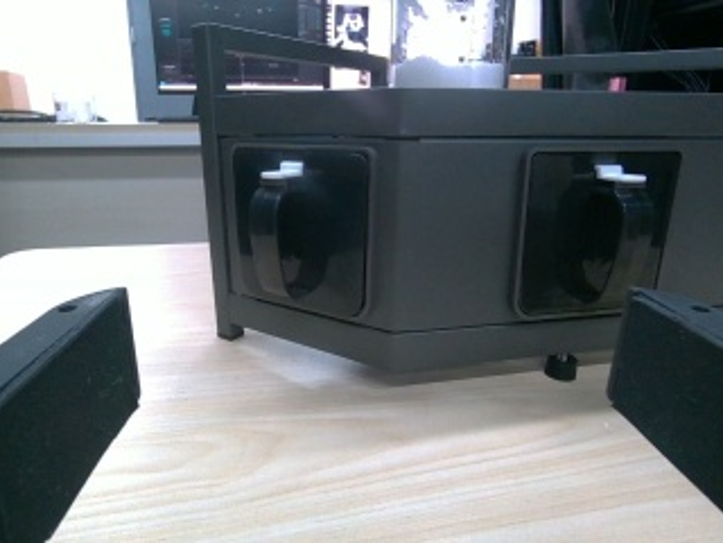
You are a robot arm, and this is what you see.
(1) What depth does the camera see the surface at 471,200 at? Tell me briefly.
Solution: 242 mm, roughly.
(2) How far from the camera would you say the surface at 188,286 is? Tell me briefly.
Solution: Depth: 440 mm.
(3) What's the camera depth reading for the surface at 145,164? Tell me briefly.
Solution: 1499 mm or so.
